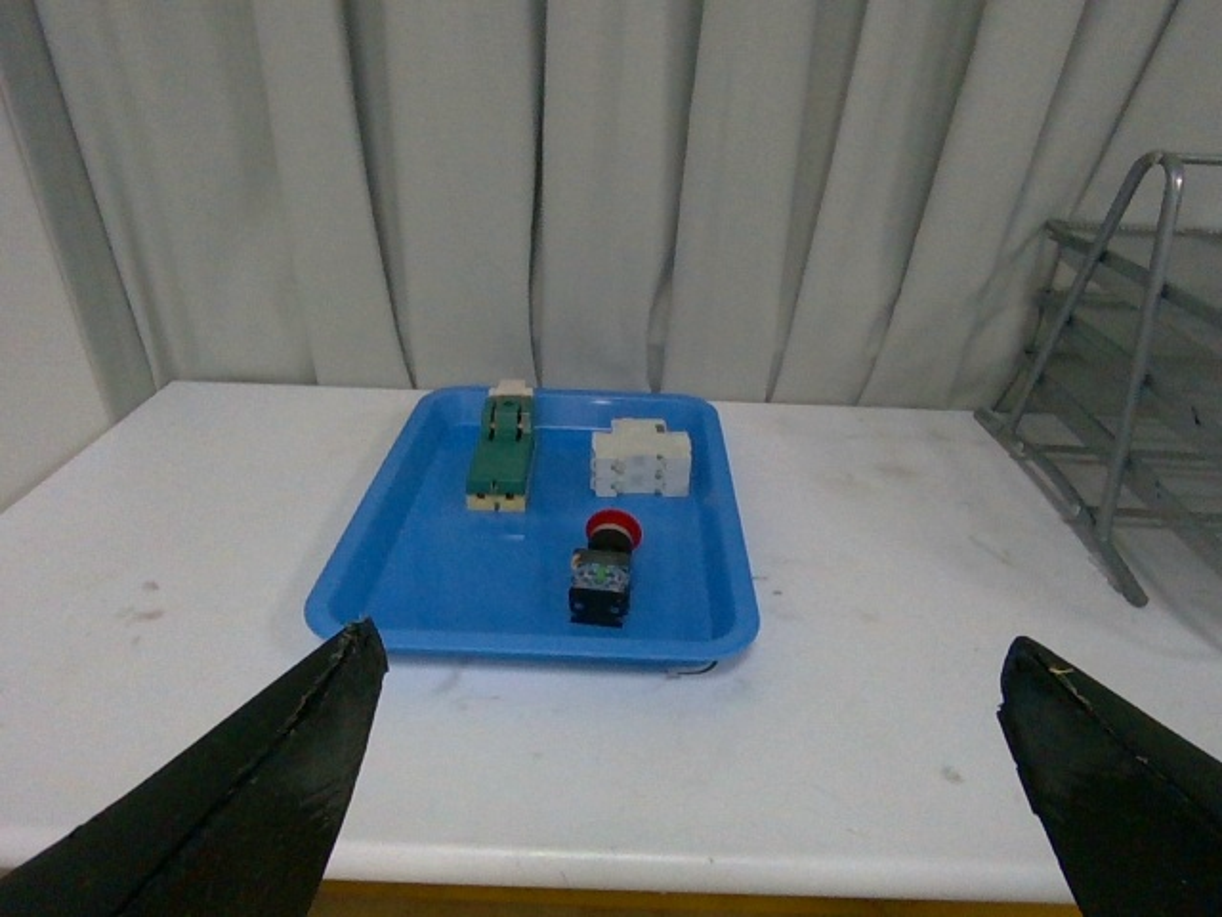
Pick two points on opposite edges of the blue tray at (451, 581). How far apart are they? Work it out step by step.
True size ≈ 26.0 cm
Opposite edges: (354, 516), (741, 534)
Apparent size = √((741 - 354)² + (534 - 516)²) = 387 px
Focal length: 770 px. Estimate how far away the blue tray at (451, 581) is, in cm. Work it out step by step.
Depth = focal length · true size / apparent size = 770 · 26.0 / 387 = 51.7 cm
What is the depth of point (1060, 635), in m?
0.478
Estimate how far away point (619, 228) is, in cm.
63.3
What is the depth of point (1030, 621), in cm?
48.7
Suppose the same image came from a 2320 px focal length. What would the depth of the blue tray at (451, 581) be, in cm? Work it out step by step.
Depth = focal length · true size / apparent size = 2320 · 26.0 / 387 = 155.9 cm
